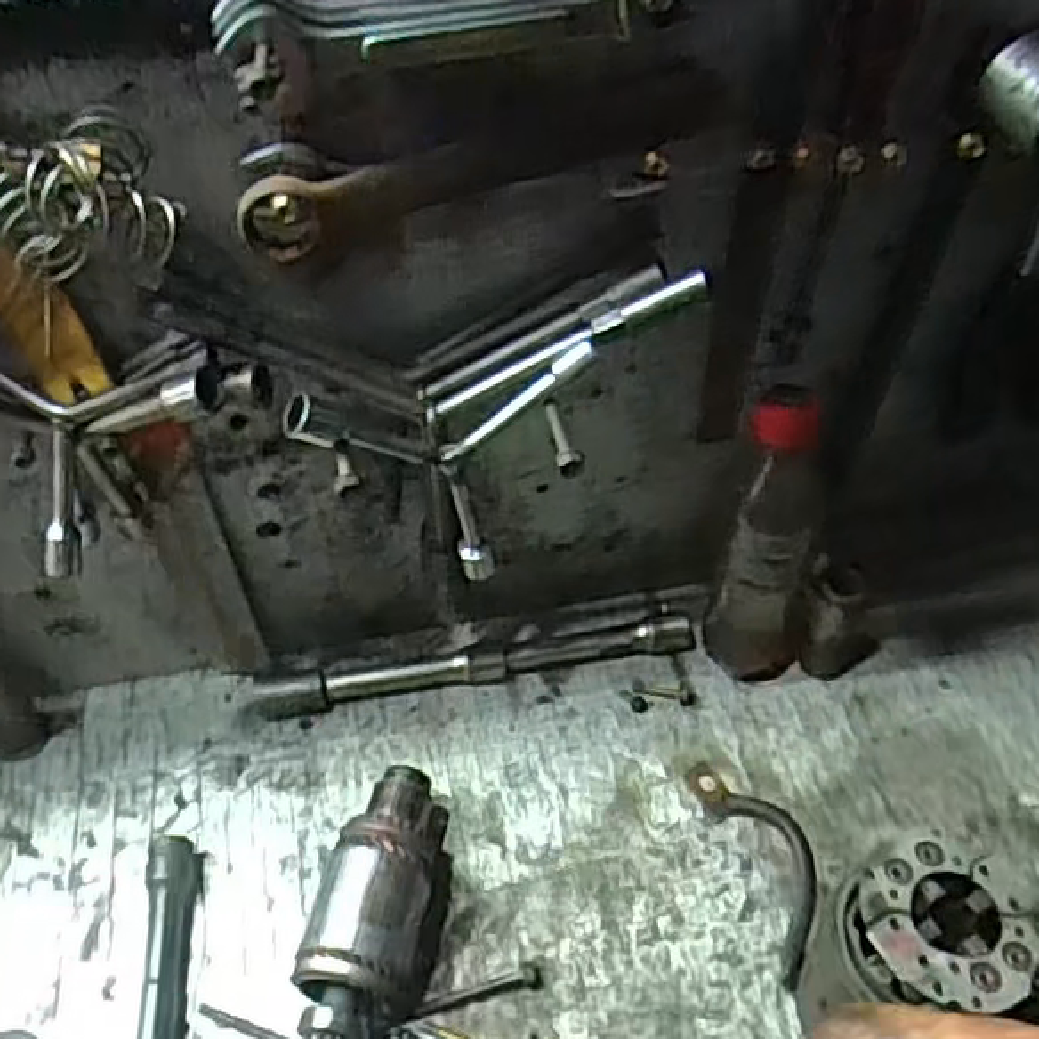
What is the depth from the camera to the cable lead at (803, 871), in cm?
49.7
